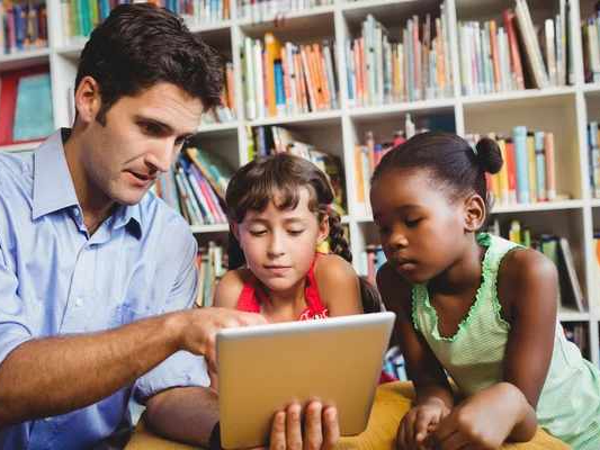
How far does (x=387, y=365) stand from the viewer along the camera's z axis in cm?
231

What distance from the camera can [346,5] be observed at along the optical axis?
7.66ft

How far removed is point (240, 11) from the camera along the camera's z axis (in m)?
2.48

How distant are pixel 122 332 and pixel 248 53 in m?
1.92

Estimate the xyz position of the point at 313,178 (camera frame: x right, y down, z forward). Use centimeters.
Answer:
(4, -13, 148)

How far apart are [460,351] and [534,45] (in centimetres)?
160

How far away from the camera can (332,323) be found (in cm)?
64

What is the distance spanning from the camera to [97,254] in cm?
124

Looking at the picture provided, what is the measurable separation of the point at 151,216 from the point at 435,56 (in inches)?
60.2

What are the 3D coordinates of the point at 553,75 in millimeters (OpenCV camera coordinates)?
(1059, -624, 2220)

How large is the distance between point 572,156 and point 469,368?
164cm

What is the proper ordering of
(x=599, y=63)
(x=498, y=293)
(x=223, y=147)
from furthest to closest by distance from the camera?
(x=223, y=147), (x=599, y=63), (x=498, y=293)

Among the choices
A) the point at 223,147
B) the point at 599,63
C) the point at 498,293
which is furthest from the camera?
the point at 223,147

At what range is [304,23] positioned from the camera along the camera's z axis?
249 centimetres

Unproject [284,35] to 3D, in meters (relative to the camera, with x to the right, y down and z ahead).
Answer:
(-0.08, -0.96, 2.65)

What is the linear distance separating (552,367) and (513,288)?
0.24m

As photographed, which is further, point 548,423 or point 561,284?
point 561,284

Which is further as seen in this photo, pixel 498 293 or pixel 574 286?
pixel 574 286

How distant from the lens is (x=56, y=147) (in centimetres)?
127

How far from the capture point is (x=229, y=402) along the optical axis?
694mm

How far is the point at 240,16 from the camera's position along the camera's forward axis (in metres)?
2.48

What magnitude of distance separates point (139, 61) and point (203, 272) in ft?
5.13
